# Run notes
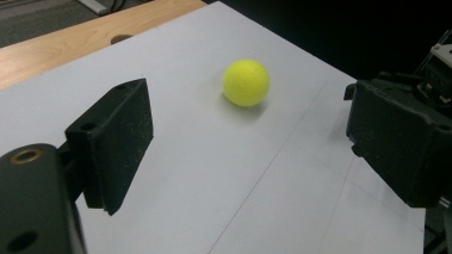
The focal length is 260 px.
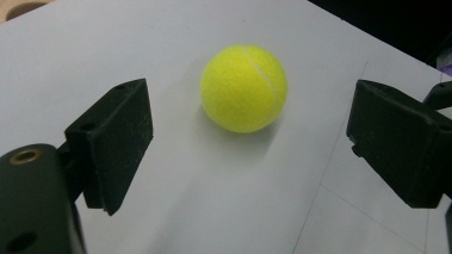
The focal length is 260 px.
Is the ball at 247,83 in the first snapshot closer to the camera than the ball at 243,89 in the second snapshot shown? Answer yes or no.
no
